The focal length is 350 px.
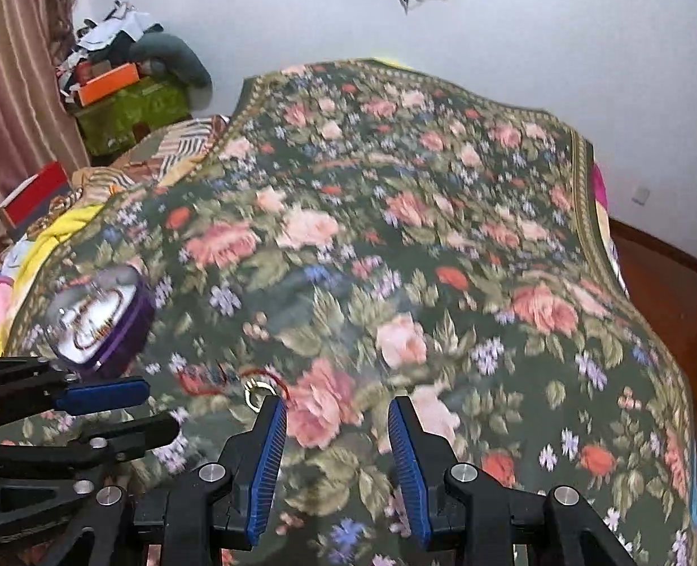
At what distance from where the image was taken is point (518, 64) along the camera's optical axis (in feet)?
3.47

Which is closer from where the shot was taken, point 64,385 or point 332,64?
point 64,385

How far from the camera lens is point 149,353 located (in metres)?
0.23

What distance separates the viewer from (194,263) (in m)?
0.27

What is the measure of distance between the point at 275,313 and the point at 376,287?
0.07 meters

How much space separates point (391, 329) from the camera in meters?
0.23

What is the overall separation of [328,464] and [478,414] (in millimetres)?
87

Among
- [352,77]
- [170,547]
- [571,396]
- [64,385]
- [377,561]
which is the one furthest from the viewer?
[352,77]

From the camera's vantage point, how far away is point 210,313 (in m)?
0.24

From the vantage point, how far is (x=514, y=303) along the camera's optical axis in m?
0.23

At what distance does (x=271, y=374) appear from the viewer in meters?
0.22

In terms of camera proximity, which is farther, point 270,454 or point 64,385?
point 64,385

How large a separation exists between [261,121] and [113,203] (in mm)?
305

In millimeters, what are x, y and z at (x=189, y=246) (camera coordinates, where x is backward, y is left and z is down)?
(-280, 137, -35)

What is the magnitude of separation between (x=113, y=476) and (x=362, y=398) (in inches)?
6.70

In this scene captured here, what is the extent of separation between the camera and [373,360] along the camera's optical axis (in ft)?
0.72

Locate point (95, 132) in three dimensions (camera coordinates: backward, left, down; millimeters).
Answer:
(-1273, 1222, -791)

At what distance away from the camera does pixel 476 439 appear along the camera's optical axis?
0.15 meters

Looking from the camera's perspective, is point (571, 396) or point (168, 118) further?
point (168, 118)

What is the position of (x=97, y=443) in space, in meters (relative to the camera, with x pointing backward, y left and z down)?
(-0.107, 0.106, 0.065)

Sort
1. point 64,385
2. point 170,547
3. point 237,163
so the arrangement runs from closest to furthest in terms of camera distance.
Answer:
point 170,547
point 64,385
point 237,163

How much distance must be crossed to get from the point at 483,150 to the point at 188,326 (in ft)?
1.86

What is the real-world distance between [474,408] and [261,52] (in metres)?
1.69
